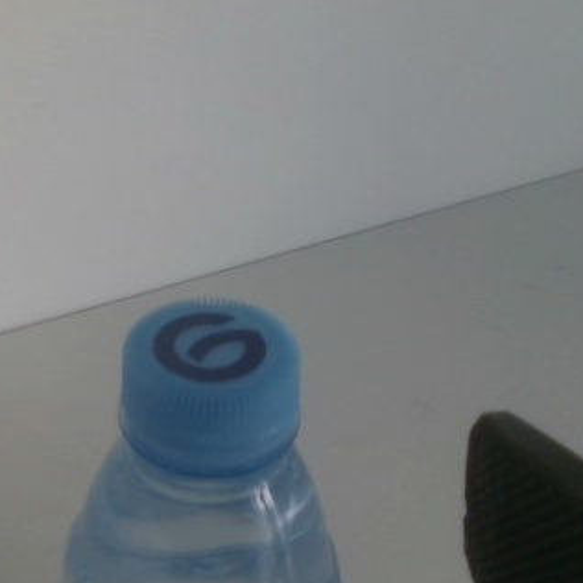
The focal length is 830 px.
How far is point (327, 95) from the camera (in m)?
0.450
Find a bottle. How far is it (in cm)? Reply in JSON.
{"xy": [209, 465], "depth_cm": 34.7}
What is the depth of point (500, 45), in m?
0.499
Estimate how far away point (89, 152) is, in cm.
39.3
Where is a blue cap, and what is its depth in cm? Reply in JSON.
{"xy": [213, 356], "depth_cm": 41.1}
